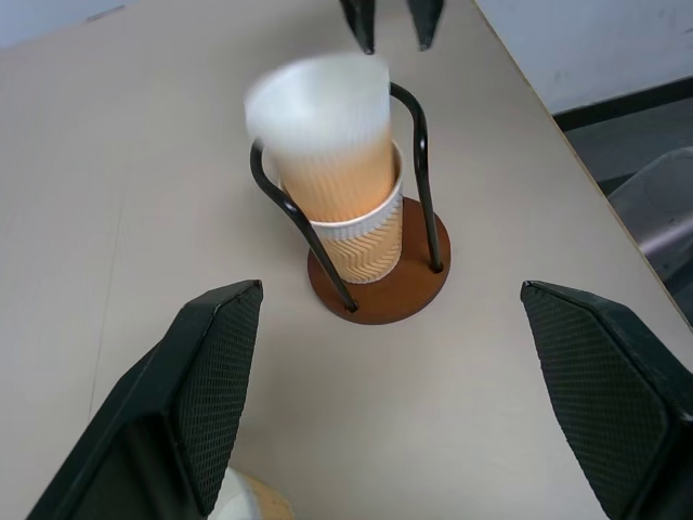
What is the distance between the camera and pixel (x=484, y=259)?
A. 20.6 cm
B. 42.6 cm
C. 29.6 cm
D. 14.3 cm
C. 29.6 cm
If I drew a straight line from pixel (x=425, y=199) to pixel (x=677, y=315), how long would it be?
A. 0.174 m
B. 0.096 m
A. 0.174 m
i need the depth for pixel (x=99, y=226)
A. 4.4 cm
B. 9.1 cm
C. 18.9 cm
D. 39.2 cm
D. 39.2 cm
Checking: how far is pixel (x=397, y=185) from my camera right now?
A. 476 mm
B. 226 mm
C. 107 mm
B. 226 mm
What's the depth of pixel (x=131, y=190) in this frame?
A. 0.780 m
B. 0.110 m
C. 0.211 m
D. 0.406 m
D. 0.406 m
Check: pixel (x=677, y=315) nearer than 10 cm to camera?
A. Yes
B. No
B. No
